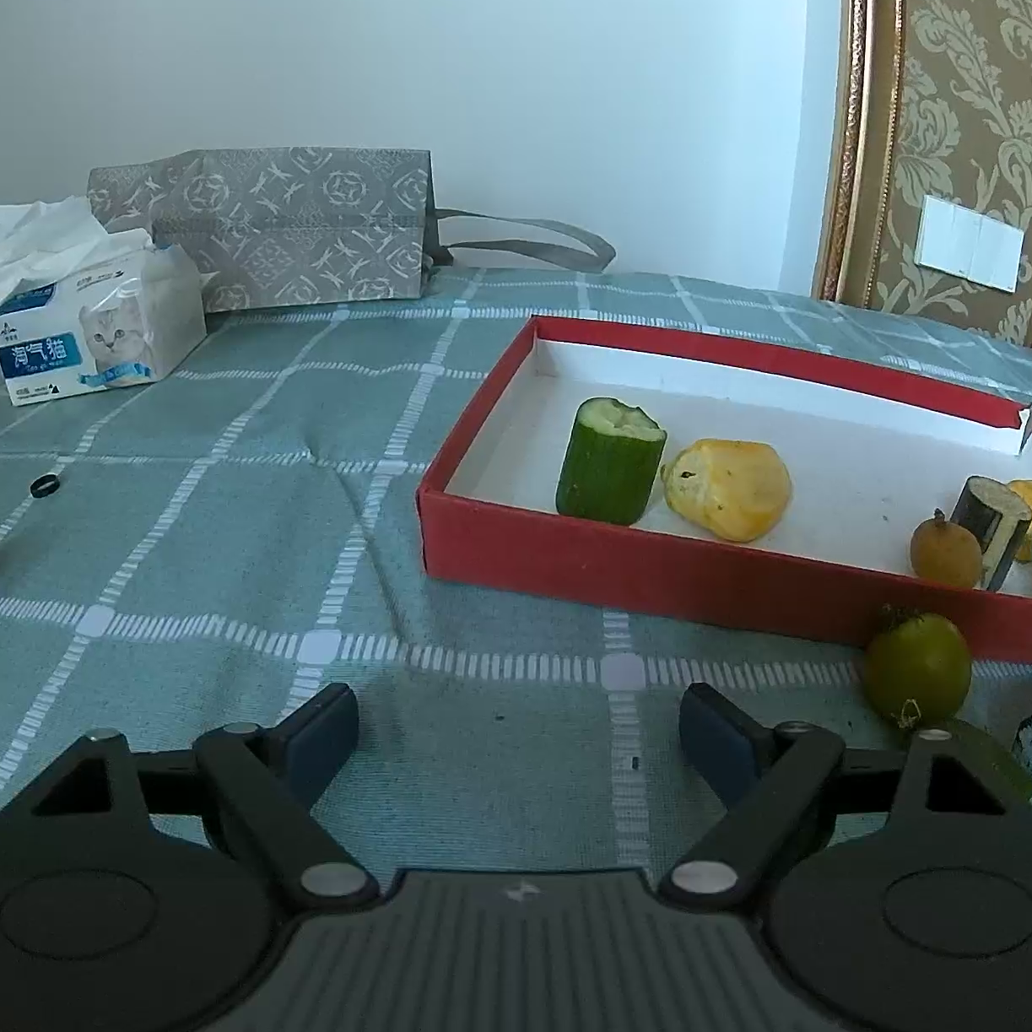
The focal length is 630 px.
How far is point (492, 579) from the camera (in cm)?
20.3
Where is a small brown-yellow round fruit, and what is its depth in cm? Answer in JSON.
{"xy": [946, 553], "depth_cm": 19.6}
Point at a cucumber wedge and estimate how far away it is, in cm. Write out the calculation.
Position in the image: (613, 458)
Edges: (566, 450), (656, 474)
Span in pixels = √((656 - 566)² + (474 - 450)²) = 93 px
Actual span ≈ 3.4 cm
Distance = focal length × actual span / span in pixels = 630 × 3.4 / 93 = 23.0 cm
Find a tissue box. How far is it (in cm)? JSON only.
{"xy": [116, 325], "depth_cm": 31.0}
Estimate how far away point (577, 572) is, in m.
0.193
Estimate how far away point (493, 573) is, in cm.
20.1
